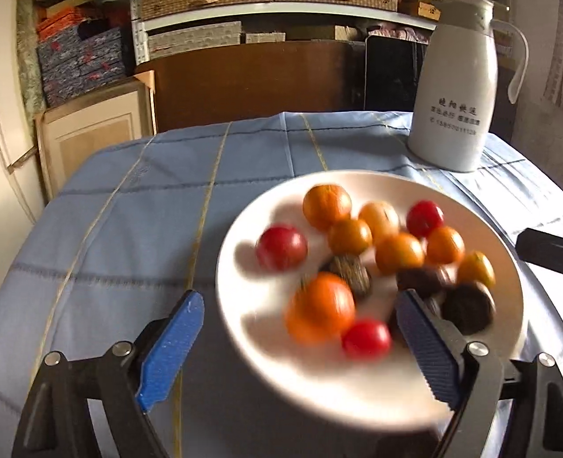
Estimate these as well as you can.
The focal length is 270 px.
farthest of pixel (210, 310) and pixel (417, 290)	Pixel (210, 310)
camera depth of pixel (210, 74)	36.8 inches
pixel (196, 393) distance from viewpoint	6.1 inches
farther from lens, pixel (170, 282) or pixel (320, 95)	Pixel (320, 95)
